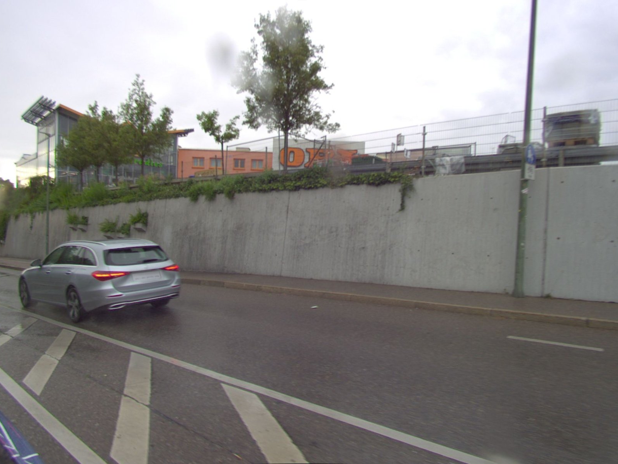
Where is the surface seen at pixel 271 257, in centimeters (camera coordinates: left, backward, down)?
(116, -1189, 77)

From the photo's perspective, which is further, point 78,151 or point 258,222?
point 78,151

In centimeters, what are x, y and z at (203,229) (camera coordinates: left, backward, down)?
(391, -1417, -8)

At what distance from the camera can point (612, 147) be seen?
7603 mm

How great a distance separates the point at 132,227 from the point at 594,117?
676 inches

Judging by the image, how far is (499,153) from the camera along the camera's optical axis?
8593mm

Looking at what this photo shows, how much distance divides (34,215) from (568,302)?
34203 millimetres

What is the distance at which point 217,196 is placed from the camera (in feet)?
45.4

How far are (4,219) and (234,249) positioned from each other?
117 ft

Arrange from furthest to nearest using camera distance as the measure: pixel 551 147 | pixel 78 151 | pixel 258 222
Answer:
pixel 78 151
pixel 258 222
pixel 551 147

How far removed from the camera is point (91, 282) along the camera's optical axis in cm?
638

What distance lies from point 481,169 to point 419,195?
4.83 ft

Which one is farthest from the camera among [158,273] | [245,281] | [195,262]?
[245,281]

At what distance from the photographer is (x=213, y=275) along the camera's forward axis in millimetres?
6709

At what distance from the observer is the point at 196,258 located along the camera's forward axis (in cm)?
648

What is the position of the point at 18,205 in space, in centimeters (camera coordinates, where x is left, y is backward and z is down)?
(2855, -3748, -251)

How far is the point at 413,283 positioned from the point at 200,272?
16.6 ft

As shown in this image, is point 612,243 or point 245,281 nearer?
point 612,243

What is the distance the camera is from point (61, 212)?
80.8 feet

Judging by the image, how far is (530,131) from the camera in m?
7.46

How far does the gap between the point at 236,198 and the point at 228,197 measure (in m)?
0.42

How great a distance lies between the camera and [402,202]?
9455 millimetres
